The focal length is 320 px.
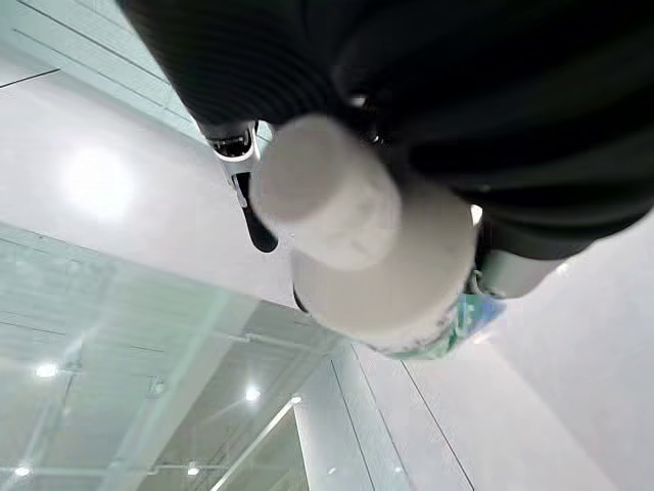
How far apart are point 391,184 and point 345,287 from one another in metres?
0.028

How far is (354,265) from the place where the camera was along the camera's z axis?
0.073 m

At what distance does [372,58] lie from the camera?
0.180ft

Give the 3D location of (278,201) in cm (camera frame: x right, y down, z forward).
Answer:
(-1.1, -1.2, 6.3)

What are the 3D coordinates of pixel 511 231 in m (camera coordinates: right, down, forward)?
(0.043, -0.008, 0.078)

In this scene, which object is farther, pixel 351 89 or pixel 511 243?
pixel 511 243

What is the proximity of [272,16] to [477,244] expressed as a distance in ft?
0.261

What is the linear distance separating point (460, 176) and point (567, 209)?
0.020 metres

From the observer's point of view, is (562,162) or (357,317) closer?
(562,162)

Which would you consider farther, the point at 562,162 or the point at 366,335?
the point at 366,335

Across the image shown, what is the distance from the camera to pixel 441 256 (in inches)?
2.83

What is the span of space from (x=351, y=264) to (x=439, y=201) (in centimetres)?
2.4

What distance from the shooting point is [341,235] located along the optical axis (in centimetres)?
6.3

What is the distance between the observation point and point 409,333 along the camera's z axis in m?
0.081

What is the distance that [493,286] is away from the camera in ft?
0.342

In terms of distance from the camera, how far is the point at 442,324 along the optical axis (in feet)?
0.293

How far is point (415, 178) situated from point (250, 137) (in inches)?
3.20

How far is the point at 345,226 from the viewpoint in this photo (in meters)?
0.061

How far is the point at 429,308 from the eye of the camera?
0.073 metres

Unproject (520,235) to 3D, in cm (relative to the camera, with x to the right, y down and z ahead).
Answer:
(4.5, -0.7, 7.7)

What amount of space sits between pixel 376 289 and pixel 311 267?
1.8 centimetres
